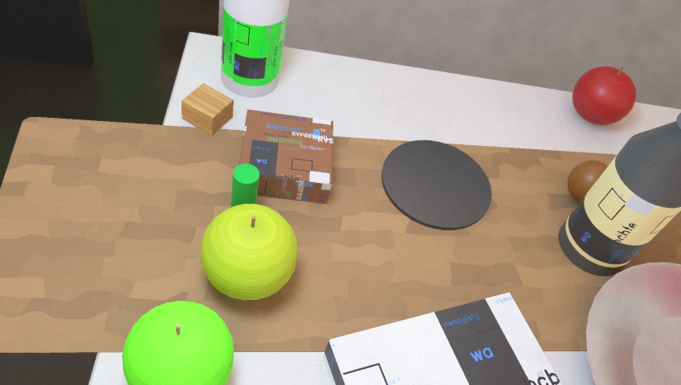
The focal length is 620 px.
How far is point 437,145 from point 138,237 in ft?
0.95

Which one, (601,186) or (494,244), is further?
(494,244)

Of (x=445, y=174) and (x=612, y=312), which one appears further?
(x=445, y=174)

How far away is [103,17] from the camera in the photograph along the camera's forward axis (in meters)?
2.06

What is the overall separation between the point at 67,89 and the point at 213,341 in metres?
1.67

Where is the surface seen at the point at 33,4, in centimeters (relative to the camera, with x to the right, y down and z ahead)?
(-85.5, -52.4, 172.5)

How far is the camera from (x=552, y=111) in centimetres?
67.6

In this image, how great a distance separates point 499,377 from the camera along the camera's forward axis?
434 mm

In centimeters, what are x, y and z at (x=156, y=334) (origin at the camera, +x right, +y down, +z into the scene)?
(-11.1, 8.6, 37.3)

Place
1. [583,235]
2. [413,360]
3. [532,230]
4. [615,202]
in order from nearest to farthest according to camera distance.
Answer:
[413,360], [615,202], [583,235], [532,230]

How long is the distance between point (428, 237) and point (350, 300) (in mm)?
98

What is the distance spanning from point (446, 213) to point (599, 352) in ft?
0.54

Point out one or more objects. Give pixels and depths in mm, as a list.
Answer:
- cylinder [245,184]: 477 mm
- coaster [436,184]: 571 mm
- box [289,155]: 528 mm
- block [207,109]: 551 mm

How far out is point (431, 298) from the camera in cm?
49.8

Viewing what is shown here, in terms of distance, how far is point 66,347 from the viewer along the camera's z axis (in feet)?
1.38

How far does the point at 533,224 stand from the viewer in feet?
1.86

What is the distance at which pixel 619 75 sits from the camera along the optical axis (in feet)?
2.10

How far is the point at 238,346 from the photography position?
17.49 inches
